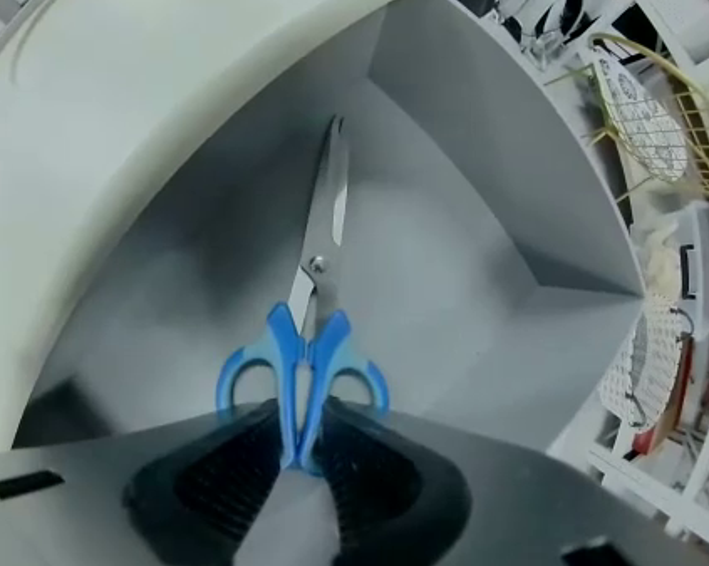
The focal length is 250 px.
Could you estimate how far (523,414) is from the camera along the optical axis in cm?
12.1

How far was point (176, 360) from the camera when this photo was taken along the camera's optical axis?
0.280 feet

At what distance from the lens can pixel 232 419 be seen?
0.079 meters

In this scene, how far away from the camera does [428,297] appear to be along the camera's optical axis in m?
0.107

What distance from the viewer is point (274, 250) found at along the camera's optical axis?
0.309ft

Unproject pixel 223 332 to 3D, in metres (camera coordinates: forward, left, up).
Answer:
(0.092, 0.052, -0.020)

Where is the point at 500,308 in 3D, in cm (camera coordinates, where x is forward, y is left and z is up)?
(11.3, -6.8, -1.2)

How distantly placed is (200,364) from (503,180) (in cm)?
14.0

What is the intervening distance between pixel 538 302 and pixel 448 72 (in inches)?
4.21

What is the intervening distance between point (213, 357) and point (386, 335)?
0.236 ft

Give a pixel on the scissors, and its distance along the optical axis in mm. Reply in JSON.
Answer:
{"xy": [309, 344], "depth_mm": 100}

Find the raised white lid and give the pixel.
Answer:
[156, 76]

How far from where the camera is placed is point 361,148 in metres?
0.099

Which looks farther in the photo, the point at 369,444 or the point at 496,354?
the point at 496,354

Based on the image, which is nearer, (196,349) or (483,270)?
(196,349)

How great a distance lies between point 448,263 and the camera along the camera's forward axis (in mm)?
107

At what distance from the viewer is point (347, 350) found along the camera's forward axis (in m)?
0.102

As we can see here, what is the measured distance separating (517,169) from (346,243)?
0.227ft

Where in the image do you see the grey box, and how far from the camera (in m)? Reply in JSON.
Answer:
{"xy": [490, 180], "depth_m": 0.095}
